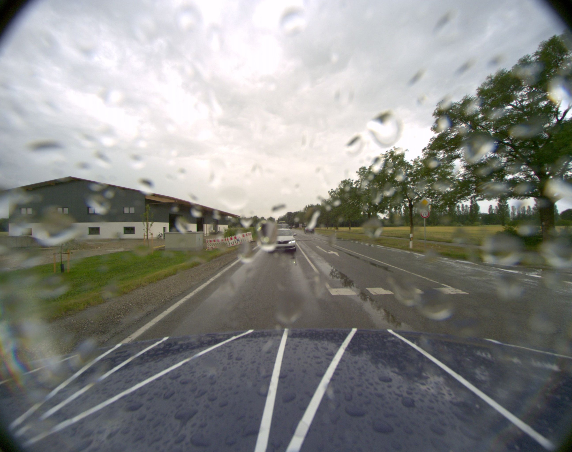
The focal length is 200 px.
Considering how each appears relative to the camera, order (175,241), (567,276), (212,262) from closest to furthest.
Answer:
1. (567,276)
2. (212,262)
3. (175,241)

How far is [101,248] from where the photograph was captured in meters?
21.9

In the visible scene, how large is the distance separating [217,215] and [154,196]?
3935 centimetres

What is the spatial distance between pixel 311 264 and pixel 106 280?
8.87 m

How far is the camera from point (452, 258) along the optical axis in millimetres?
10162

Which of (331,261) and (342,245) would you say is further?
(342,245)

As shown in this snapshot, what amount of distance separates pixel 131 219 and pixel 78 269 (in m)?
28.6

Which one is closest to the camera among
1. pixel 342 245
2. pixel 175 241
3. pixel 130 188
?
pixel 342 245

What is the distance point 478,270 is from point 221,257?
12.3m

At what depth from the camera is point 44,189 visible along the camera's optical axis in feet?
111

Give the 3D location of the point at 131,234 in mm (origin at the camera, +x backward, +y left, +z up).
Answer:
(-34368, 26576, -1113)

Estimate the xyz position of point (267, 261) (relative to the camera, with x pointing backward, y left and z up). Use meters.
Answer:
(-9.68, 0.93, -1.60)

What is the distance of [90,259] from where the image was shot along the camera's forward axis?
1363 cm

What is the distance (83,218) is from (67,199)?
405 cm

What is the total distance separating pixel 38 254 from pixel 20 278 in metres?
12.5

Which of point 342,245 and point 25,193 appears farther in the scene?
point 25,193

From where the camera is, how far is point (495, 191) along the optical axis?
13.9m

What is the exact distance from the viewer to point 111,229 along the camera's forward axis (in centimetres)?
3425

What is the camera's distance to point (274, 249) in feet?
38.9

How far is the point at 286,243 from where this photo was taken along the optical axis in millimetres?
11786

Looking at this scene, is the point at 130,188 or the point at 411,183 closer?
the point at 411,183

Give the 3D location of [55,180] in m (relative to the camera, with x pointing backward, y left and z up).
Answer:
(-32.73, 37.80, 7.80)

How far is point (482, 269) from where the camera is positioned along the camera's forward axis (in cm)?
783
